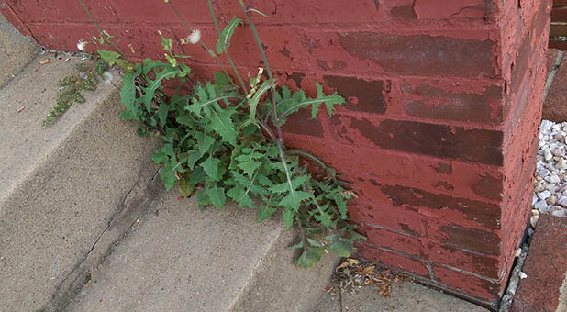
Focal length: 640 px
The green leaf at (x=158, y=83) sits 90.5 cm from the camera.
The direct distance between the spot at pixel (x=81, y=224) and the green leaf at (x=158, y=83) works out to 29.8 cm.
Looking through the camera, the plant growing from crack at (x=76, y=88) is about 107.5 cm away.
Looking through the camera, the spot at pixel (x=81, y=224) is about 104.5 cm away.
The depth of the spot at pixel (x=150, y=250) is 103.4 cm.
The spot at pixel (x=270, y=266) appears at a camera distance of 96.9 cm.
